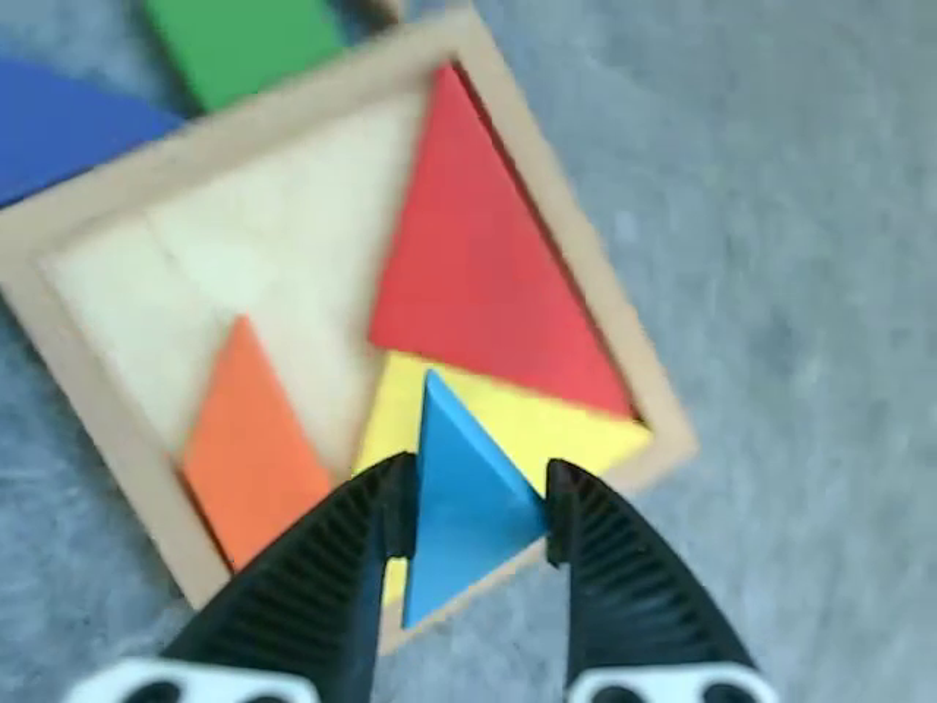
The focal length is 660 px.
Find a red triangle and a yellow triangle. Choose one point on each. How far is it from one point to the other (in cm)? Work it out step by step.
Red triangle: at (476, 296), depth ≈ 15.3 cm
Yellow triangle: at (538, 428), depth ≈ 15.7 cm
Offset across the image ≈ 3.4 cm
Depth offset = 15.7 − 15.3 = 0.4 cm
Distance = √(offset across the image² + depth offset²) = √(3.4² + 0.4²) = 3.4 cm
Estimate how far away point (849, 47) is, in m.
0.19
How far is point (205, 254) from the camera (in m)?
0.15
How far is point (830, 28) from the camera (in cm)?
18.7
